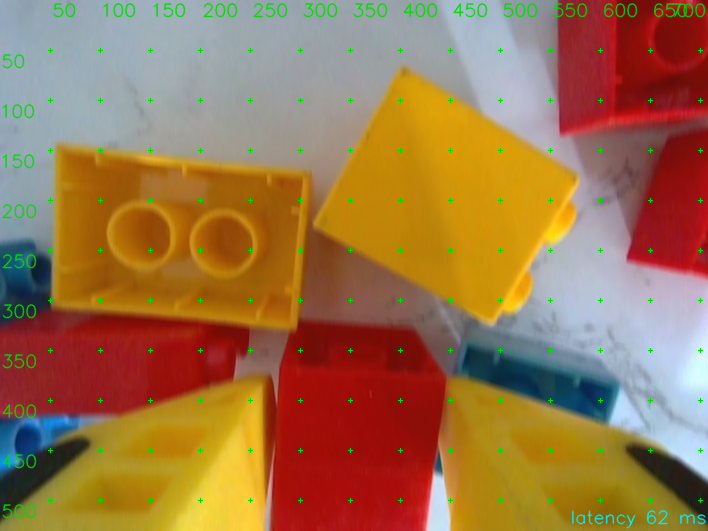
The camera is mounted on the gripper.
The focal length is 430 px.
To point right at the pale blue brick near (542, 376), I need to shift 43mm to the right and 1mm up.
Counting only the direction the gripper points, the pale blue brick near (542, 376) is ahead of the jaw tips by 6mm.
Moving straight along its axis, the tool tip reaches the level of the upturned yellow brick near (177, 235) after 7mm.
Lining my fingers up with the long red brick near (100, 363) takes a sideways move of 47mm to the left.
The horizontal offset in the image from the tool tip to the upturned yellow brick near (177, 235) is 35mm to the left.
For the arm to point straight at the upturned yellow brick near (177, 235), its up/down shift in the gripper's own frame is 36mm up.
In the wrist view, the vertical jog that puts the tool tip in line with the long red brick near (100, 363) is 18mm up.
